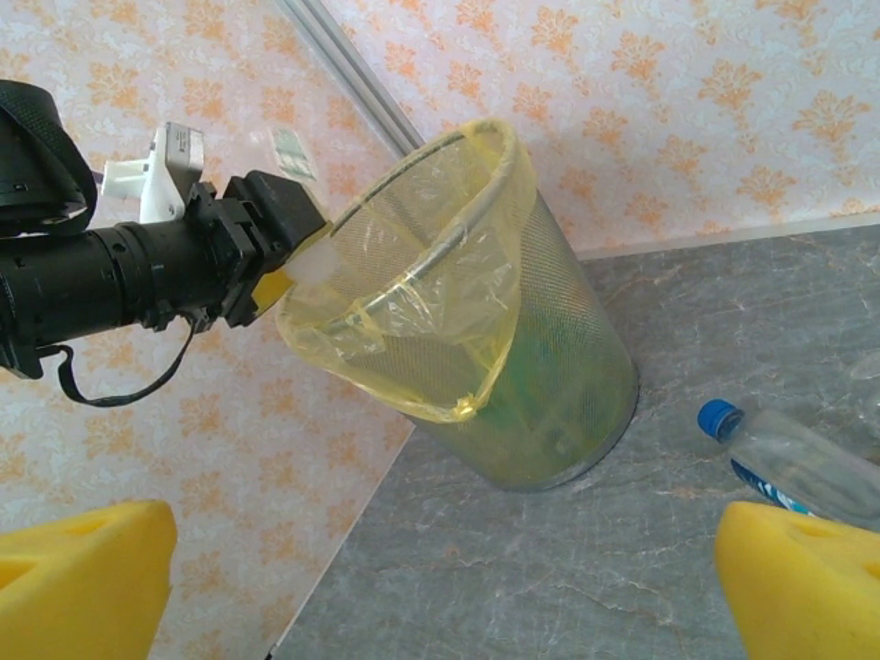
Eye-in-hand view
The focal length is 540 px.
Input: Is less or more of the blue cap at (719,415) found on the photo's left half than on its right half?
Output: less
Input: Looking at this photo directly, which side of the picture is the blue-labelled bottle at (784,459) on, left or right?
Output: right
